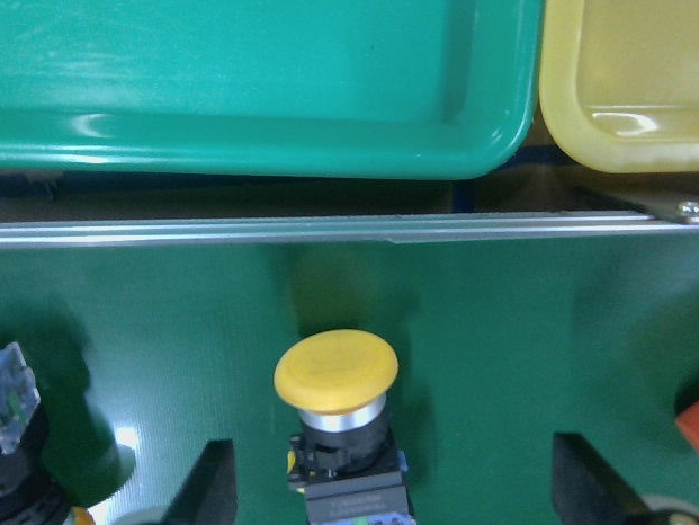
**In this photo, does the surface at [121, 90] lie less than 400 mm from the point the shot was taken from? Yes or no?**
Yes.

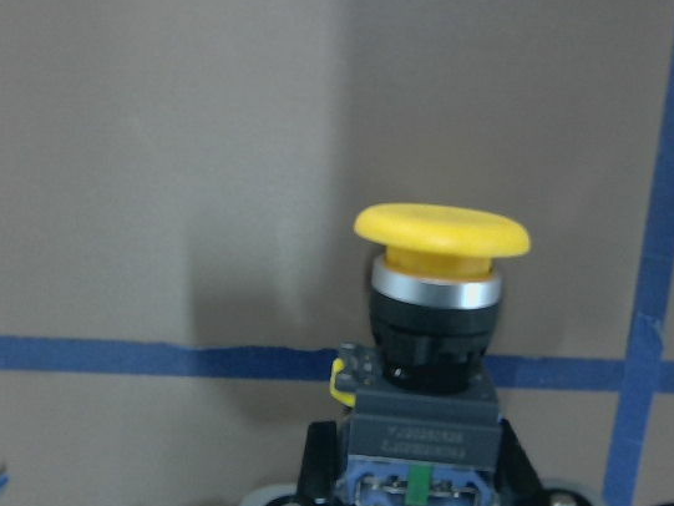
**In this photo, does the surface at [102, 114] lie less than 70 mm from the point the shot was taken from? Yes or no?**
No.

